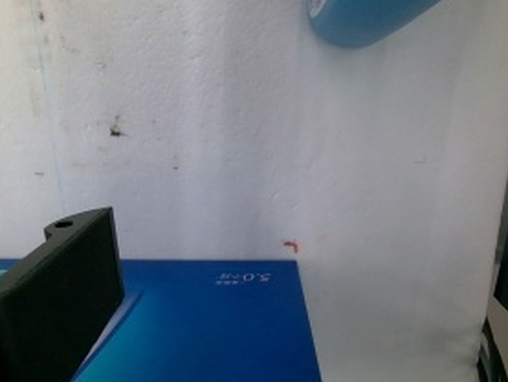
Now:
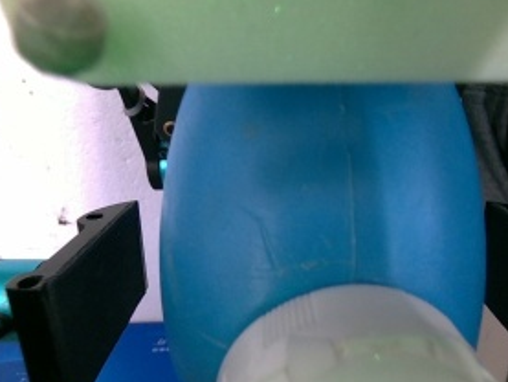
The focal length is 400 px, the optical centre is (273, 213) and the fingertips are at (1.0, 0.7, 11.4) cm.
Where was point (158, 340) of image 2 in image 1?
[221, 275]
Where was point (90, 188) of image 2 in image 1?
[150, 92]
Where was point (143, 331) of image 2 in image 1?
[203, 267]
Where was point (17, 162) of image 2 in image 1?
[68, 57]
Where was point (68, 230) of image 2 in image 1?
[120, 143]
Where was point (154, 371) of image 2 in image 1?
[217, 306]
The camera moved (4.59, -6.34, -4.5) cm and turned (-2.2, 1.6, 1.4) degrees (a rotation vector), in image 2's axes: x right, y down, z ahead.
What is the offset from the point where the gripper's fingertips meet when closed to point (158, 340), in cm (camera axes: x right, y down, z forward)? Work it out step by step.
Same point in image 1: (221, 275)
Lens distortion: small
Without the rotation = (221, 275) rotated by (2.2, -1.6, -1.4) degrees = (211, 261)
Parallax in y = 261 - 340 = -79 px
Pixels from centre = 261 - 213 = 48 px
Depth = (focal length · move down - pixels from centre · move ahead) / parallax = (400 · (-6.34) - 48 · (-4.5)) / (-79) = (-2536 - (-216)) / (-79) = -2320 / (-79) = 29.4 cm
Right of the camera = (x - centre x) · depth / focal length = (158 - 273) · 29.4 / 400 = -8.5 cm
Down from the camera = (y - centre y) · depth / focal length = (340 - 213) · 29.4 / 400 = 9.3 cm
From the fingertips = (right, down, depth) - fingertips = (-8.5, 9.3, 29.4) - (1.0, 0.7, 11.4) = (-9.5, 8.6, 18.0) cm
Between the fingers? no
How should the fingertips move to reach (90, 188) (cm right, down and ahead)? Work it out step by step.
Same point in image 1: (150, 92)
Lens distortion: small
Without the rotation = (150, 92) rotated by (2.2, -1.6, -1.4) degrees = (133, 77)
Parallax in y = 77 - 188 = -111 px
Pixels from centre = 77 - 213 = -136 px
Depth = (focal length · move down - pixels from centre · move ahead) / parallax = (400 · (-6.34) - (-136) · (-4.5)) / (-111) = (-2536 - 612) / (-111) = -3148 / (-111) = 28.4 cm
Right of the camera = (x - centre x) · depth / focal length = (90 - 273) · 28.4 / 400 = -13.0 cm
Down from the camera = (y - centre y) · depth / focal length = (188 - 213) · 28.4 / 400 = -1.8 cm
From the fingertips = (right, down, depth) - fingertips = (-13.0, -1.8, 28.4) - (1.0, 0.7, 11.4) = (-14.0, -2.5, 17.0) cm
Between the fingers? no
